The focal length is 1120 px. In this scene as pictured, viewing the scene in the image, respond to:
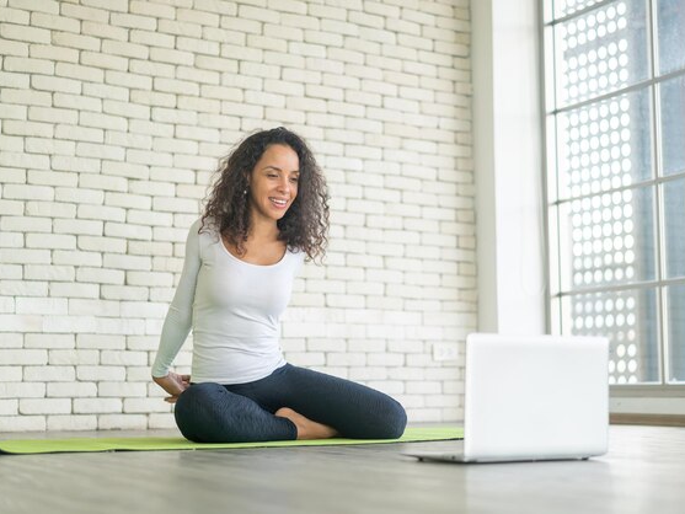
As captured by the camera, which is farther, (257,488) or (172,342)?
(172,342)

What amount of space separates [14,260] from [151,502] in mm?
3568

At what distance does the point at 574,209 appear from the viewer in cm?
630

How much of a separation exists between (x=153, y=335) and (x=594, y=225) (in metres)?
2.47

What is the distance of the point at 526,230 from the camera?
6.42 metres

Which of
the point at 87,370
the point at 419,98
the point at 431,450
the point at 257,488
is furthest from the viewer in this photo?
the point at 419,98

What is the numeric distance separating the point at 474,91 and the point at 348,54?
841 millimetres

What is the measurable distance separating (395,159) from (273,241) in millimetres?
2470

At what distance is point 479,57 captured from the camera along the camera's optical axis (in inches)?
256

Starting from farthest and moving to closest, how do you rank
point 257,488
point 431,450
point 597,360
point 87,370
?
point 87,370 > point 431,450 > point 597,360 > point 257,488

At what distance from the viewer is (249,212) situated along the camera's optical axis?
12.7 ft

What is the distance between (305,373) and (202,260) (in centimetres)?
51

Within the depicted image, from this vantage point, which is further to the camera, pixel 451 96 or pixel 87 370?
pixel 451 96

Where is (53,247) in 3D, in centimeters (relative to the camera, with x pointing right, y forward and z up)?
(-136, 526, 4)

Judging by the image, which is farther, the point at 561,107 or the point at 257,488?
the point at 561,107

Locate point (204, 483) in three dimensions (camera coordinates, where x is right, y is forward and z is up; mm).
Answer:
(-263, 2140, -434)

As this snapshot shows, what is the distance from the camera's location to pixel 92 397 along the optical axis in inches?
207

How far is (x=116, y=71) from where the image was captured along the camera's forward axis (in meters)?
5.52

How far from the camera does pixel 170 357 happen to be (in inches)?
146

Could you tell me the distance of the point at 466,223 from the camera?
6417mm

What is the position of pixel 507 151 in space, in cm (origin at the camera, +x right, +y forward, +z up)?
(94, 639, 60)

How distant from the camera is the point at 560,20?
6.51 meters

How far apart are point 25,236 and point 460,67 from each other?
2.74m
